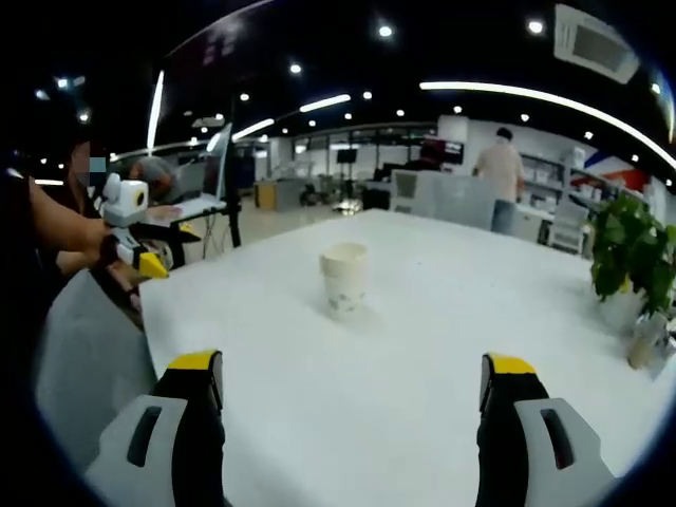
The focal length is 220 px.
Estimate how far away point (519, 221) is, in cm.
208.5
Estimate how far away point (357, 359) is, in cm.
27.2
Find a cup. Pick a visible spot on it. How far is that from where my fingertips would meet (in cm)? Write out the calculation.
Where the fingertips would meet: at (367, 348), depth ~ 12.8 cm
Cup: at (351, 274), depth ~ 33.2 cm
Ahead = object depth - fingertip depth = 33.2 - 12.8 = 20.4 cm
Right of the fingertips ~ -0.7 cm
Down from the fingertips ~ -3.0 cm
Distance = sqrt(ahead**2 + right**2 + down**2) = sqrt(20.4**2 + (-0.7)**2 + (-3.0)**2) = 20.6 cm
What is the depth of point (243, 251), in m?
0.63
